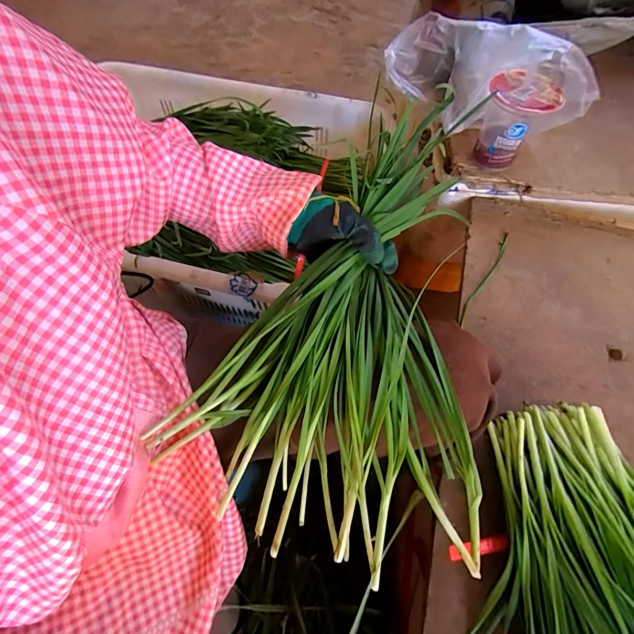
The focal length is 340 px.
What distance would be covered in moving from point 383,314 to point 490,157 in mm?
318

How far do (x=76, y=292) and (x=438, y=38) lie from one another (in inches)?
23.79

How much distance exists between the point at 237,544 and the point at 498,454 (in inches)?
12.07

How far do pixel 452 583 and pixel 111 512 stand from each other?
332 mm

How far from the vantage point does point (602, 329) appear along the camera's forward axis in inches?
18.55

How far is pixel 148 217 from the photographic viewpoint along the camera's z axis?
1.172 ft

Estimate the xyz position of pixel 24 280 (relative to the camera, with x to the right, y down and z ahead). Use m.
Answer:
(-0.167, -0.021, 0.191)

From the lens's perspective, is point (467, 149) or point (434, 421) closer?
point (434, 421)

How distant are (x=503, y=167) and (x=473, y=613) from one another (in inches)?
21.36

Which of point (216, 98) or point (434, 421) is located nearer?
point (434, 421)

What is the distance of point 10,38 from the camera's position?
190 mm

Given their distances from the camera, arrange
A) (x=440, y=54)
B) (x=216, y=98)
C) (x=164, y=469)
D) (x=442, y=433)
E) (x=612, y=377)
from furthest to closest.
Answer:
(x=216, y=98) → (x=440, y=54) → (x=612, y=377) → (x=164, y=469) → (x=442, y=433)

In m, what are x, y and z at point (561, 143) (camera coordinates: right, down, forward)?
(0.378, -0.268, 0.539)

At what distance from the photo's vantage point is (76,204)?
243mm

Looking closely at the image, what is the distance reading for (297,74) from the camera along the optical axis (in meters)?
1.41

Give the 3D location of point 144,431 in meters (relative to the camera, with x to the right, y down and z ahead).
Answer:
(-0.165, 0.110, 0.320)

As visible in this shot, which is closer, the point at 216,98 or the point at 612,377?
the point at 612,377

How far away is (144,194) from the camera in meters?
0.34

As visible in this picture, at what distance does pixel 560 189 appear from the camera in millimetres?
487

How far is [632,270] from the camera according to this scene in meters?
0.52

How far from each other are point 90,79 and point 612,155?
27.10 inches

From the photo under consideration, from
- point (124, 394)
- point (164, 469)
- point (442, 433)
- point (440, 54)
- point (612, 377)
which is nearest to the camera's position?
point (124, 394)

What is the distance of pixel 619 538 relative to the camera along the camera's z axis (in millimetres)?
293
